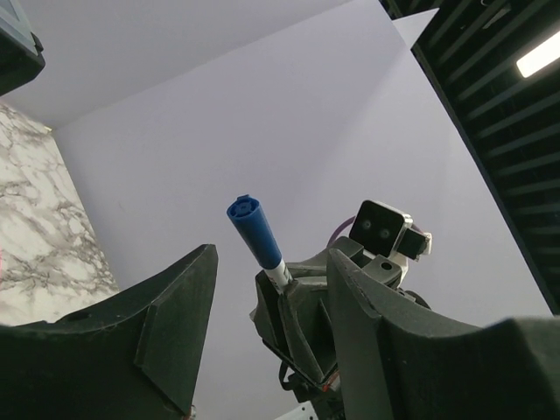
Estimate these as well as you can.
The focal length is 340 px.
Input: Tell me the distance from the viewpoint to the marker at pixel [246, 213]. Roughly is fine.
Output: It's about 12 cm away.
